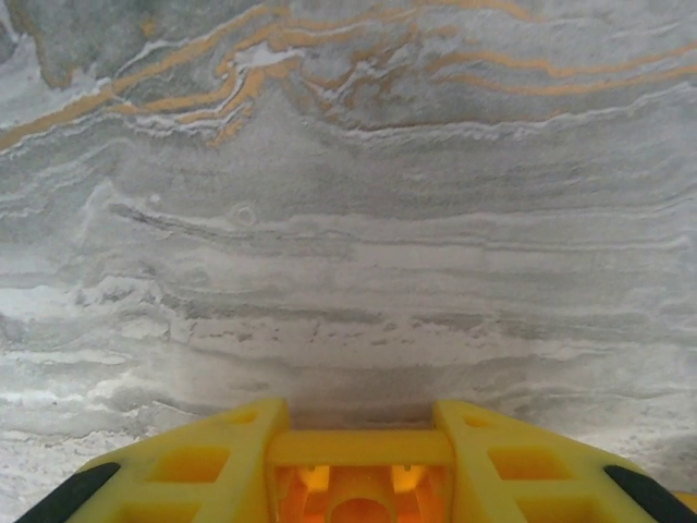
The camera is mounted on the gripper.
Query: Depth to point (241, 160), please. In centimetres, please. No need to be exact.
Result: Roughly 8 cm from the viewpoint.
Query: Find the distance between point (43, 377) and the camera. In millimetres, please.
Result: Close to 94 mm.
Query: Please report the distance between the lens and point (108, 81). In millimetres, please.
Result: 72 mm.
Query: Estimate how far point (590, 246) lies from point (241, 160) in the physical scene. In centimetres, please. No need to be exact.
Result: I'd say 7 cm.
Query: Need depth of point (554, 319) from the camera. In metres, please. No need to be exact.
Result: 0.08 m.
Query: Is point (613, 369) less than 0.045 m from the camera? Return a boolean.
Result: False
